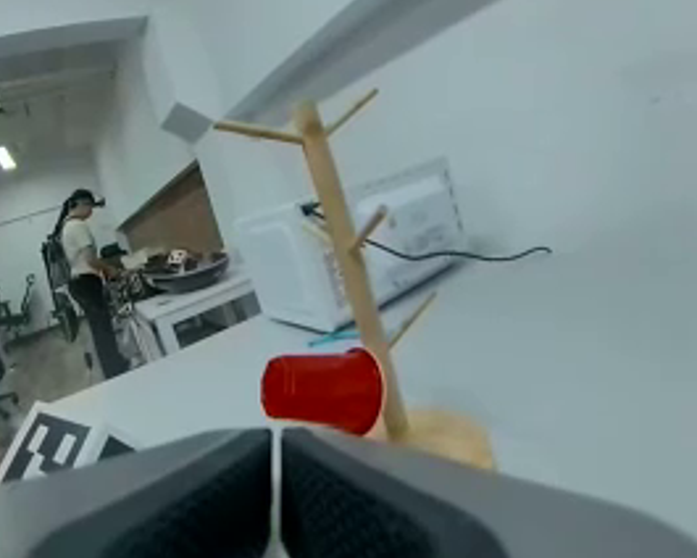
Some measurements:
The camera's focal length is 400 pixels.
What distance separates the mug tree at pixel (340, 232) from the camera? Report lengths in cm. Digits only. 30.8
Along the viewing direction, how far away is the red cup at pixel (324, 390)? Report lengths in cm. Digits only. 29.2
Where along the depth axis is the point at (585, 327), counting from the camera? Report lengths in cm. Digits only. 50.8
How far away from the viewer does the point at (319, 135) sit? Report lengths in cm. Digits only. 29.0
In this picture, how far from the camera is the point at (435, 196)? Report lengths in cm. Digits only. 83.4
